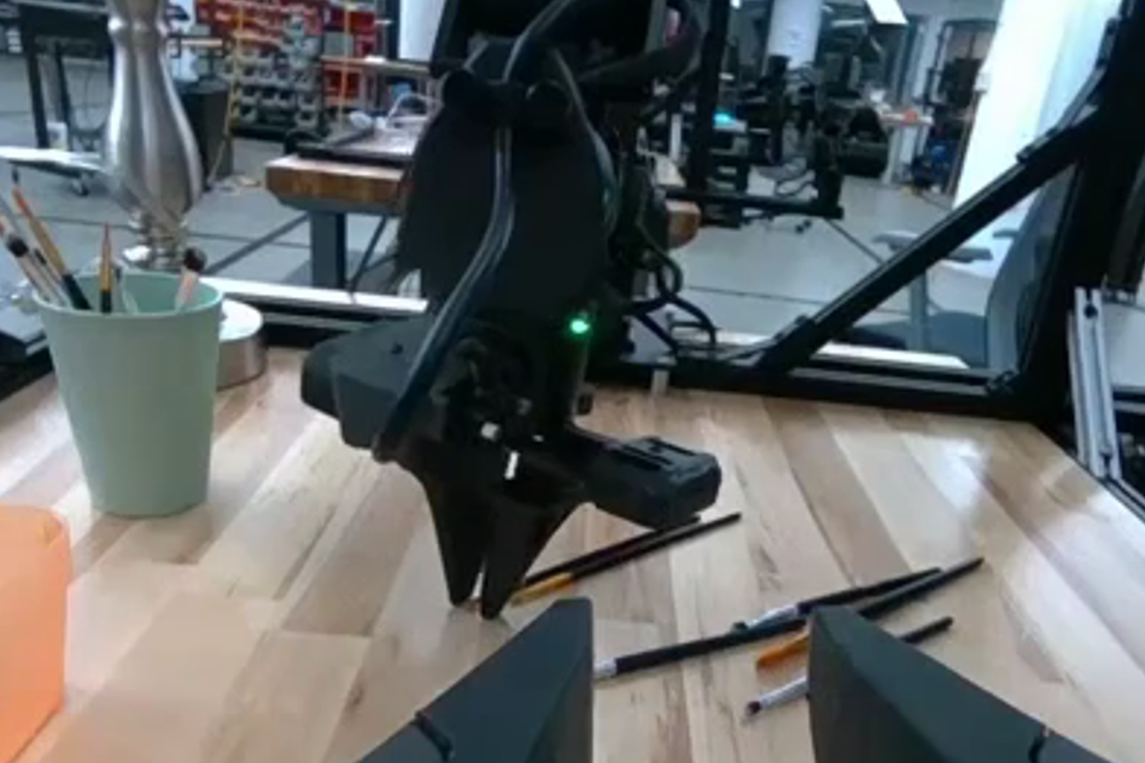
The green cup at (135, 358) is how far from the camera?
~17.1 in
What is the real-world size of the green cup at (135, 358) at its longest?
~4.8 in
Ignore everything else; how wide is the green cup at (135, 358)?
~2.8 in
